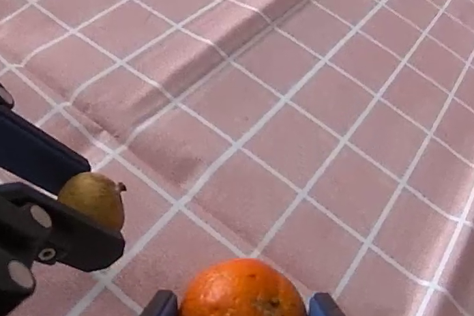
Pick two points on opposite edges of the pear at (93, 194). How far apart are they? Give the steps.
True size ≈ 2.3 cm
Edge pixels: (66, 181), (124, 210)
Size in pixels = √((124 − 66)² + (210 − 181)²) = 65 px
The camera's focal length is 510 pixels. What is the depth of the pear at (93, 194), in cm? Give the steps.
Distance from the camera = focal length × true size / size in pixels = 510 × 2.3 / 65 = 18.0 cm
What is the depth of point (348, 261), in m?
0.230
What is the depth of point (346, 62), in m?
0.308
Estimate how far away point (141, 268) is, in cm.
20.6
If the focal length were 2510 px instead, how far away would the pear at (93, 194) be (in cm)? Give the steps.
Distance from the camera = focal length × true size / size in pixels = 2510 × 2.3 / 65 = 88.8 cm
